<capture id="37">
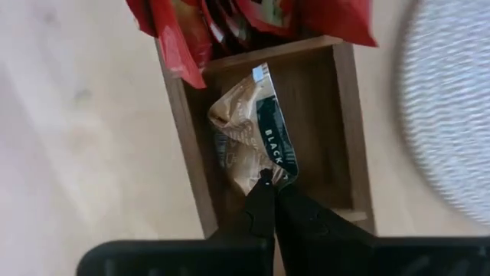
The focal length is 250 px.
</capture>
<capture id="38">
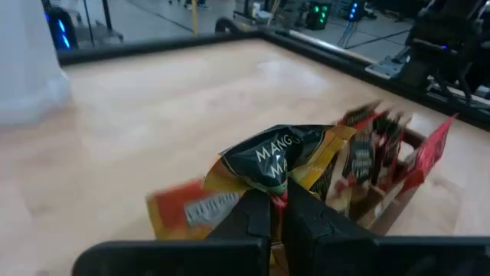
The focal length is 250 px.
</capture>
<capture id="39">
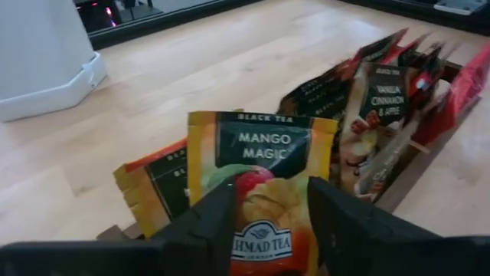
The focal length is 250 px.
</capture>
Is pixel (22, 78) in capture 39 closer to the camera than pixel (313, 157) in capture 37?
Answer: no
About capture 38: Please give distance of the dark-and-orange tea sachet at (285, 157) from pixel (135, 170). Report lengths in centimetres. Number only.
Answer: 17
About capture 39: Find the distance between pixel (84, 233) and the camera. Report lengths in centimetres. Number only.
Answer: 16
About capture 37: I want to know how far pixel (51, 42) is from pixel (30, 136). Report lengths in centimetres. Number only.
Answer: 6
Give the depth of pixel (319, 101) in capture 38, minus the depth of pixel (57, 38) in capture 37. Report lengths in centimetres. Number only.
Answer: 25
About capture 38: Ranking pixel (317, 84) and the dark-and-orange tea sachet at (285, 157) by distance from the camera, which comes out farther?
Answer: pixel (317, 84)
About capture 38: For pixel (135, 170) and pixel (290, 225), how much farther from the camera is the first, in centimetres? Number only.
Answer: 15
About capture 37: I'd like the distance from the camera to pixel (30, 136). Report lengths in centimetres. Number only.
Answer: 16
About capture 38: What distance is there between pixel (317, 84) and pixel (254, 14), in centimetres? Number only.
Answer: 470
